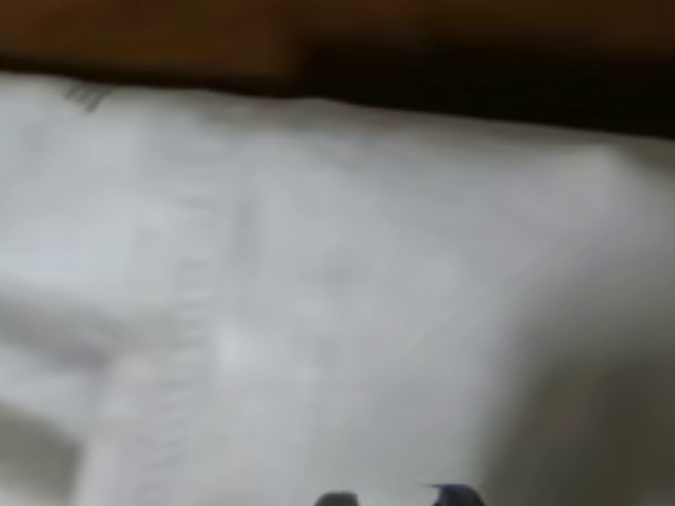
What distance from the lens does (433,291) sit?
5.16 inches

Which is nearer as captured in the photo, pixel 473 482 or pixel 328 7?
pixel 473 482

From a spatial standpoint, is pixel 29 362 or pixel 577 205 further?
pixel 29 362

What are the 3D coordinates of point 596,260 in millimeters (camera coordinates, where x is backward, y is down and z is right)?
(-115, 1, 30)

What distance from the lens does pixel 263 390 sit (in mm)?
153

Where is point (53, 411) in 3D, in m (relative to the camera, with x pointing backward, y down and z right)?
(-0.200, 0.031, -0.055)

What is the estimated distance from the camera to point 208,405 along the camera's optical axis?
0.161m

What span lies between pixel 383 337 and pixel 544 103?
0.125ft

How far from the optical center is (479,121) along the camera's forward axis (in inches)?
5.19

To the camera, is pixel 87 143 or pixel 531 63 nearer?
pixel 531 63

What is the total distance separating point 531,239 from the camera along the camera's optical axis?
0.121 meters

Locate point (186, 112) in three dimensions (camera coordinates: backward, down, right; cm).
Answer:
(-16.9, -2.4, -2.5)

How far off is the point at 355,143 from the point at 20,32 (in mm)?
115

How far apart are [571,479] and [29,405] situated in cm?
12.5

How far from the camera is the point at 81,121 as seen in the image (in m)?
0.190

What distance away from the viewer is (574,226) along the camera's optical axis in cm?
11.7

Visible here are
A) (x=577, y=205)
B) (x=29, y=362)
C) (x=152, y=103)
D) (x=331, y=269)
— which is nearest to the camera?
(x=577, y=205)

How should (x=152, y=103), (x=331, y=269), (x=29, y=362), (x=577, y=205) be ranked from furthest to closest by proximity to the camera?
(x=29, y=362), (x=152, y=103), (x=331, y=269), (x=577, y=205)

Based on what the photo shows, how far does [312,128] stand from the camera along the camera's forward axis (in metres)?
0.144

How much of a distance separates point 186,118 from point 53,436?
0.072m

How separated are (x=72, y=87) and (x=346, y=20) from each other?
68 mm

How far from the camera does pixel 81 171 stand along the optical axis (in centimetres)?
19.0
